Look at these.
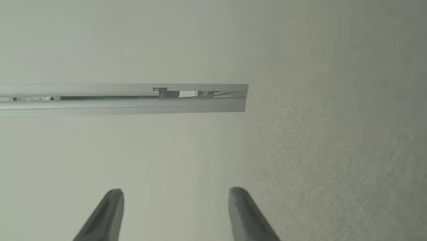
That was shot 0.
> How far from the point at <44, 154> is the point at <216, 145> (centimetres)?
Roughly 47.4 centimeters.
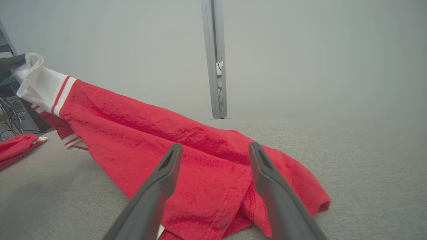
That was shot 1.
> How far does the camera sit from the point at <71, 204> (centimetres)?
23.5 centimeters or so.
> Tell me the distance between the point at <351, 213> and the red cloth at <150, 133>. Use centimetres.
About 28.1 centimeters.
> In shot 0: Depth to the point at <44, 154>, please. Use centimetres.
69.0 centimeters.
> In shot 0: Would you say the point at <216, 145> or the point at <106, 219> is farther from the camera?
The point at <216, 145> is further away.
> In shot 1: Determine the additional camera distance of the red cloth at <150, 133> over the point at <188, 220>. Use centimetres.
That's about 5.8 centimeters.
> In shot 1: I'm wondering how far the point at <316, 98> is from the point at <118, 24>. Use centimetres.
About 87.8 centimeters, straight-line.
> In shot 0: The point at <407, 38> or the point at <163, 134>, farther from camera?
Probably the point at <163, 134>.
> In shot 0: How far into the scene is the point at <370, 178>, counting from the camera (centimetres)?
Roughly 14.7 centimeters from the viewpoint.
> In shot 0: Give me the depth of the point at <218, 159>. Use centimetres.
80.5 centimeters from the camera.
